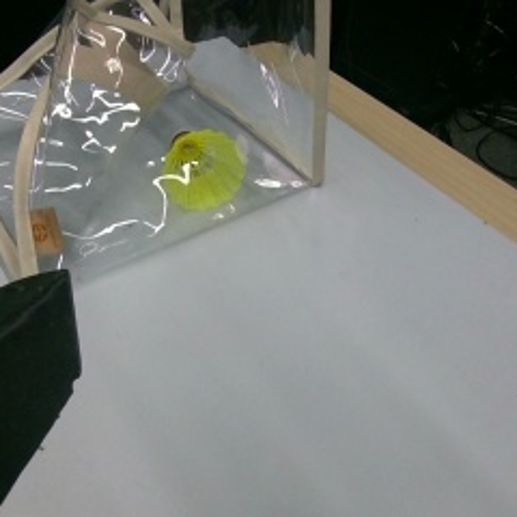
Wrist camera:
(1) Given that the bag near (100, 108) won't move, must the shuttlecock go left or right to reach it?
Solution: left
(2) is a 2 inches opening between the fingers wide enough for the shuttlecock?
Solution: no
